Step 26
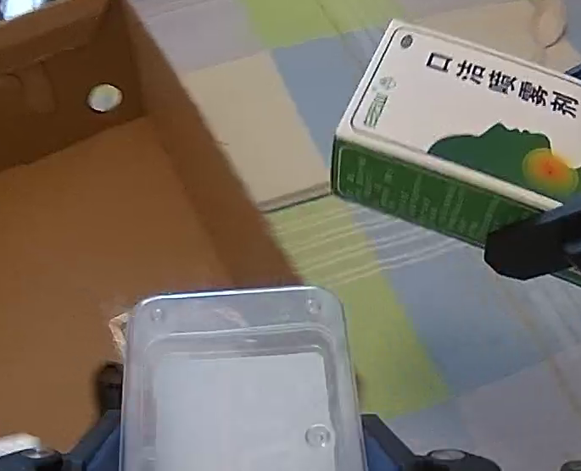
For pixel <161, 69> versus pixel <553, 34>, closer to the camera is pixel <161, 69>.
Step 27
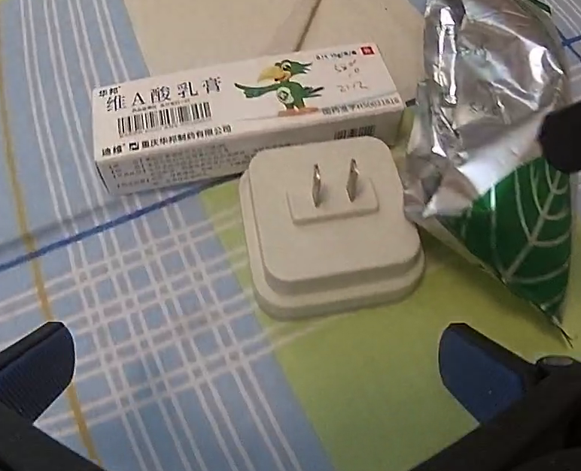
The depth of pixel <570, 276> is 214 mm.
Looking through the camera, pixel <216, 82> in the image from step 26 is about 526 mm away.
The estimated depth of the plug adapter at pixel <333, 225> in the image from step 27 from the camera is 193 mm.
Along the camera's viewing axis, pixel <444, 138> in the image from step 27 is 200 mm out.
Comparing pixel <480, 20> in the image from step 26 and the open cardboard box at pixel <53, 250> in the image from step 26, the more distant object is pixel <480, 20> in the image from step 26.
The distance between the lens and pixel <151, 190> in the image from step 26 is 451 mm.
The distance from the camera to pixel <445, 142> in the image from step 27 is 200 mm.
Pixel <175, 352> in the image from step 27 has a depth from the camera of 198 mm.
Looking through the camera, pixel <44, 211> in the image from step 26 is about 442 mm away.
